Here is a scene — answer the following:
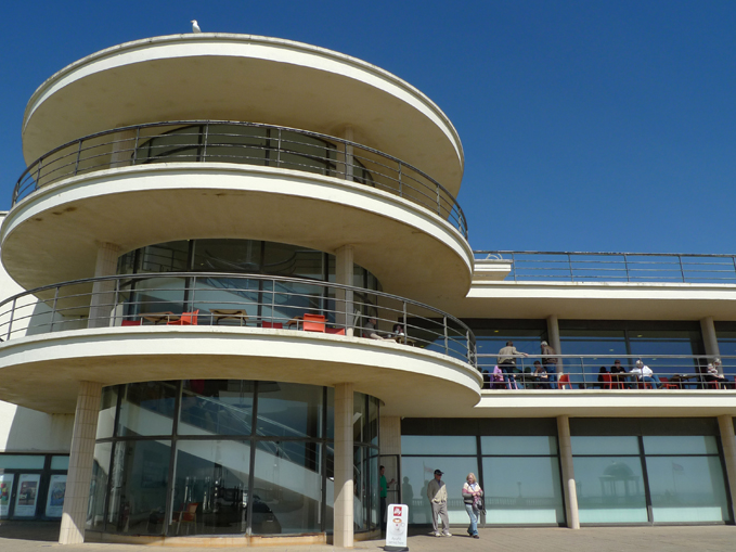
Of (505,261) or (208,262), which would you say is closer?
(208,262)

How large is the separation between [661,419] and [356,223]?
13.6 metres

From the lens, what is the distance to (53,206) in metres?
12.4

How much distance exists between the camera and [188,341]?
11052 mm

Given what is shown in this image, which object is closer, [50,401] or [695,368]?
[50,401]

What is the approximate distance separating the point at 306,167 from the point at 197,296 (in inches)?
149

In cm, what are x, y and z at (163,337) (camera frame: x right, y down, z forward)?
(-358, 108, 1109)

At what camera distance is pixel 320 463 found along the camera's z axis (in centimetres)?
1306

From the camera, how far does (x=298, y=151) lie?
14605mm

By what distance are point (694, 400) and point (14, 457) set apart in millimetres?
20933

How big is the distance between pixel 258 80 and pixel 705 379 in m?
17.4

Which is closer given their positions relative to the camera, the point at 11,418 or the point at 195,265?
the point at 195,265

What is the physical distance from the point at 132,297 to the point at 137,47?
516 cm

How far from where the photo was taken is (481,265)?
19943 mm

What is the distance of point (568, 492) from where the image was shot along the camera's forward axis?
19.5 meters

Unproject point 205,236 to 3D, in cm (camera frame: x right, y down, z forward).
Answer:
(-352, -84, 1377)

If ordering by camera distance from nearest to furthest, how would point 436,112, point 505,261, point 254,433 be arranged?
point 254,433 → point 436,112 → point 505,261

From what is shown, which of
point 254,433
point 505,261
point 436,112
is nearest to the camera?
point 254,433

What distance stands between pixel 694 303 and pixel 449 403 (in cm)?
988

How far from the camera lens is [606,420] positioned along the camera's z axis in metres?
20.7

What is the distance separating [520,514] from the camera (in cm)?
1962

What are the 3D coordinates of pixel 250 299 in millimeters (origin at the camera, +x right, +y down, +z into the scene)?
(-2446, 496, 13306)

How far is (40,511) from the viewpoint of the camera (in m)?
19.8
